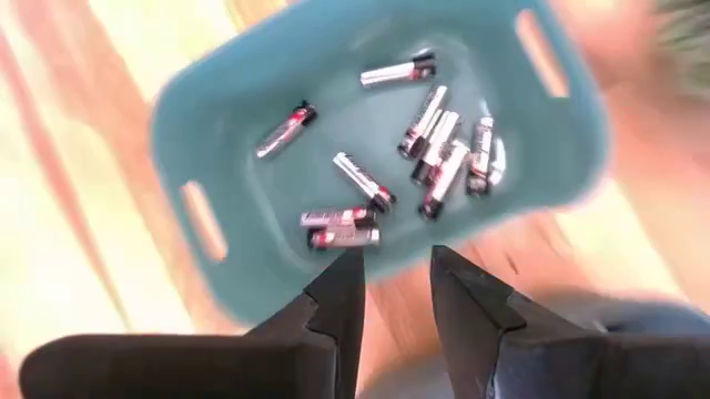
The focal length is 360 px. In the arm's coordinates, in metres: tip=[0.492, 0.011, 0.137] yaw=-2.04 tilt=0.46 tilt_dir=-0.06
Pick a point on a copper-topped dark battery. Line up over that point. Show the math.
Copper-topped dark battery: pixel (417, 70)
Spot straight below the gripper: (413, 244)
Error right in the image ≈ 0.004 m
Error up in the image ≈ 0.112 m
Image right, in the arm's axes = (cos(yaw), sin(yaw)) = (cos(-2.04), sin(-2.04)) = (-0.452, -0.892)
Image up, in the arm's axes = (-sin(yaw), cos(yaw)) = (0.892, -0.452)
Move = error right · image right + error up · image up = 0.004 · (-0.452, -0.892) + 0.112 · (0.892, -0.452) = (0.098, -0.054) m
New position = tip + move = (0.492, 0.011) + (0.098, -0.054) = (0.590, -0.043) m
Distance to move = √(0.098² + (-0.054)²) = 0.112 m
Lined up before moving (within 0.02 m)? 0.112 ≥ 0.02, so no
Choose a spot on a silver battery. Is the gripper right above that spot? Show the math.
Silver battery: pixel (413, 145)
Spot straight below the gripper: (413, 244)
Error right in the image ≈ 0.001 m
Error up in the image ≈ 0.062 m
Image right, in the arm's axes = (cos(yaw), sin(yaw)) = (cos(-2.04), sin(-2.04)) = (-0.452, -0.892)
Image up, in the arm's axes = (-sin(yaw), cos(yaw)) = (0.892, -0.452)
Move = error right · image right + error up · image up = 0.001 · (-0.452, -0.892) + 0.062 · (0.892, -0.452) = (0.055, -0.029) m
New position = tip + move = (0.492, 0.011) + (0.055, -0.029) = (0.547, -0.018) m
Distance to move = √(0.055² + (-0.029)²) = 0.062 m
Lined up (within 0.02 m)? 0.062 ≥ 0.02, so no
